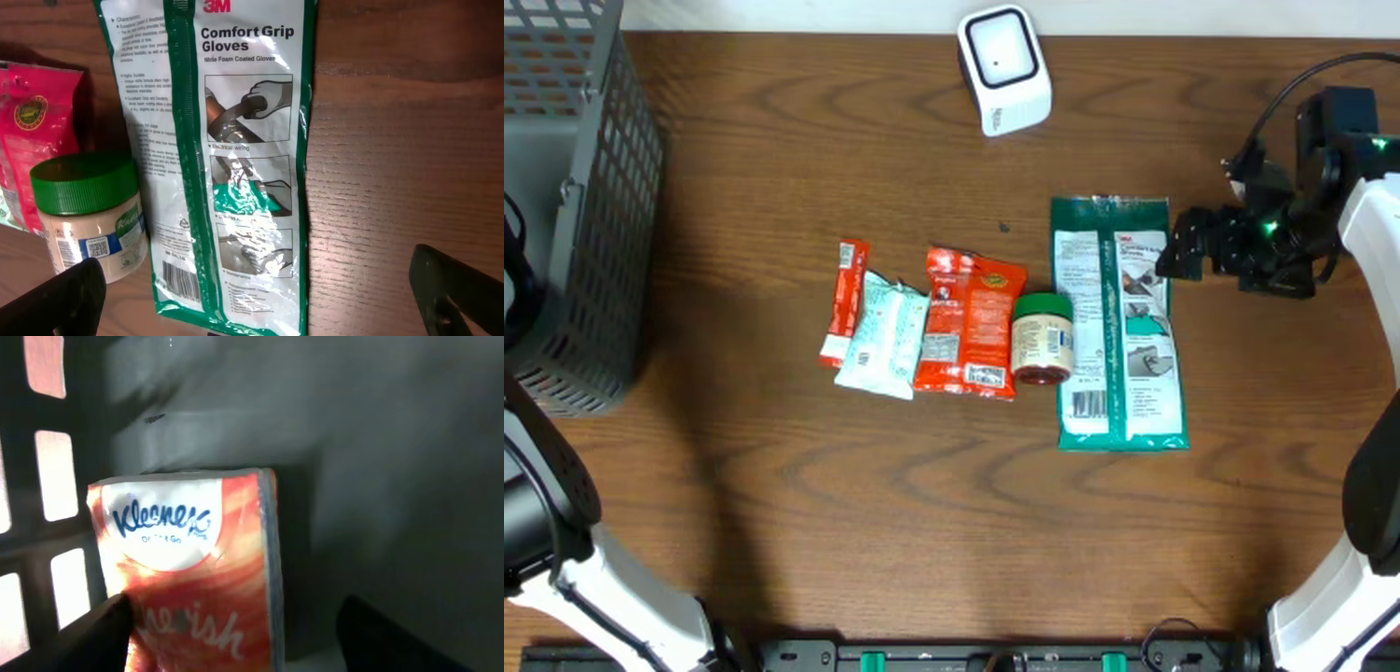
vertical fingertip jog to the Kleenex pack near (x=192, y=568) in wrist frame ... 2.4 cm up
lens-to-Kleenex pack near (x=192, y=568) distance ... 7.7 cm
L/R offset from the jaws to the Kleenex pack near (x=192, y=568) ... 0.9 cm to the left
